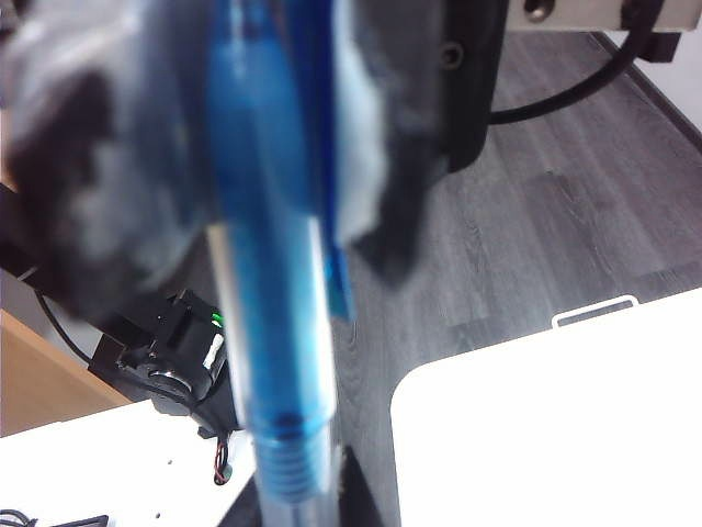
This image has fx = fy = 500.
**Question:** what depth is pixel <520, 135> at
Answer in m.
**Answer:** I'd estimate 1.915 m.

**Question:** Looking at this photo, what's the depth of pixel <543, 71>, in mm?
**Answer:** Maybe 2195 mm.

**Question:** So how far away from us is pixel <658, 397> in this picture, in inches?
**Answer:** About 17.5 in.

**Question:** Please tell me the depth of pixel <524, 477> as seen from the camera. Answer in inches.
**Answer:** Roughly 17.5 in from the viewpoint.

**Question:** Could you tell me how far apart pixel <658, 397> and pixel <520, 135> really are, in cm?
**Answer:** Estimated: 163.0 cm.

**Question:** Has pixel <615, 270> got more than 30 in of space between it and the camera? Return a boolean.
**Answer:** true

